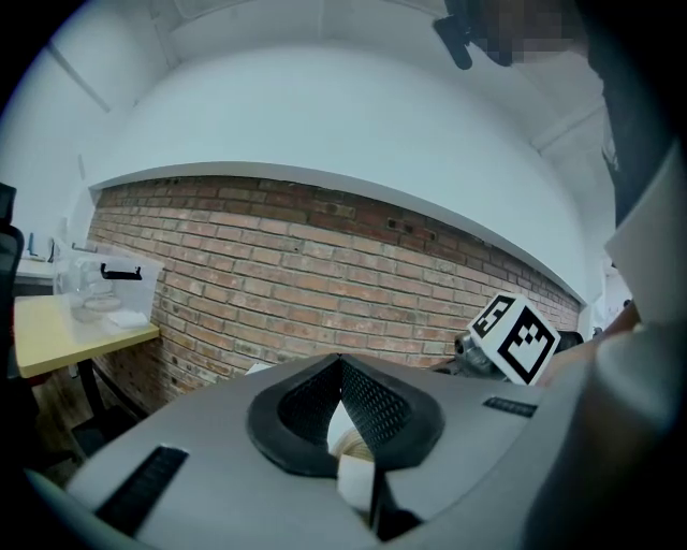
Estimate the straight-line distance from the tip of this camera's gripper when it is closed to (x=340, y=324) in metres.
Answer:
0.47

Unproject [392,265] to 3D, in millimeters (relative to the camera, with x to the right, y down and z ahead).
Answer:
(191, -36, 597)

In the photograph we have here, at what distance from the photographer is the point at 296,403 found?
61 millimetres

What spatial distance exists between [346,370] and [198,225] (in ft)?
2.58

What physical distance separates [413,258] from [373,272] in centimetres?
18.2

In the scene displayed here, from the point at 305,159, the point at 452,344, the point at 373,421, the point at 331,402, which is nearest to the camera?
the point at 373,421

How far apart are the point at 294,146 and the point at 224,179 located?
0.36 m

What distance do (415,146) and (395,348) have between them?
0.79 meters

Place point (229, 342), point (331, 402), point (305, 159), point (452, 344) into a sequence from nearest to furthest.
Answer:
point (331, 402) → point (305, 159) → point (229, 342) → point (452, 344)

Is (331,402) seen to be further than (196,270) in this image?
No

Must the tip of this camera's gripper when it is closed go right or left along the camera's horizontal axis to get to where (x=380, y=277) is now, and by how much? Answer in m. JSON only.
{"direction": "right", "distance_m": 0.134}

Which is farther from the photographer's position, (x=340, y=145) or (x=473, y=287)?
(x=473, y=287)

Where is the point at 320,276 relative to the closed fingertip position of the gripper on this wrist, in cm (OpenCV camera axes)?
(-8.4, -4.9, 45.5)

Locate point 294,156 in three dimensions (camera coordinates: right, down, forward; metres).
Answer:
(-0.153, -0.386, 0.443)

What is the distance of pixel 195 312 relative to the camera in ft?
1.64

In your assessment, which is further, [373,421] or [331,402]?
[331,402]

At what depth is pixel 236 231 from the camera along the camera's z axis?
543mm

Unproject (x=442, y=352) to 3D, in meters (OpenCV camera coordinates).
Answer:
(0.435, 0.336, 0.594)

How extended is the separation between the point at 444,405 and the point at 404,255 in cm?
61.1

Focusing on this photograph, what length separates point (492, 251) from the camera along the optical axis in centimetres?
66.6

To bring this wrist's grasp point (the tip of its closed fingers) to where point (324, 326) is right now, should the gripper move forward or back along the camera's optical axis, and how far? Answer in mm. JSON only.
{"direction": "forward", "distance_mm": 443}

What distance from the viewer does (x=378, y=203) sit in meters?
0.61

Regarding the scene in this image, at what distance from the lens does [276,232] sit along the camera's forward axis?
55.9 centimetres

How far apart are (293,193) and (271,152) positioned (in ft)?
0.58

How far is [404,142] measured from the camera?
492 mm

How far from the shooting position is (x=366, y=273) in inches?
22.96

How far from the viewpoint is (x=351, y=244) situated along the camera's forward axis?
0.58 metres
